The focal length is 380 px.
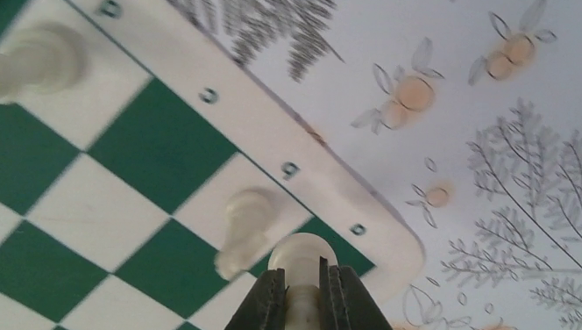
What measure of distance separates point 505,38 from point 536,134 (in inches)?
1.55

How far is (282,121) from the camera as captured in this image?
0.126 m

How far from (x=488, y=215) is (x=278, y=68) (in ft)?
0.333

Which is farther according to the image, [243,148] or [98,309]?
[98,309]

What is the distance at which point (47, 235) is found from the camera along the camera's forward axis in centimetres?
14.1

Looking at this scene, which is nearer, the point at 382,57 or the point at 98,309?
the point at 382,57

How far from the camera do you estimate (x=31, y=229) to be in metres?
0.140

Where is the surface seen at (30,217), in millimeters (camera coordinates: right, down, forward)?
(-94, 19, 137)

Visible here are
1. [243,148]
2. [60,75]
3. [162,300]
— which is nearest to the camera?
[60,75]

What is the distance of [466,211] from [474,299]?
0.048 metres

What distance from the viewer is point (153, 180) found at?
133 millimetres

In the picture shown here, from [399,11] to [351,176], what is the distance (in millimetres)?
57

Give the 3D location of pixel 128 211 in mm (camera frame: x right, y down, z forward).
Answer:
(-59, 17, 138)

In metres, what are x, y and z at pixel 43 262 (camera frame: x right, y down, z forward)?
(-0.094, 0.037, 0.146)

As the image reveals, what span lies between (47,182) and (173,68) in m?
0.062

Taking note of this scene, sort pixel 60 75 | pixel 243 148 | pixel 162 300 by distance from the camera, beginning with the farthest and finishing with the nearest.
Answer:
pixel 162 300, pixel 243 148, pixel 60 75

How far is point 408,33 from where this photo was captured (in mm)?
117

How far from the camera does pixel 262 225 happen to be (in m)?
0.140

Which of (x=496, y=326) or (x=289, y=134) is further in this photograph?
(x=496, y=326)

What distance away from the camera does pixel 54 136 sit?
125mm

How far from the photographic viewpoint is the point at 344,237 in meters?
0.148

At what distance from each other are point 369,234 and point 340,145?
1.57 inches

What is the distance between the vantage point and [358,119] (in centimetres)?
12.9
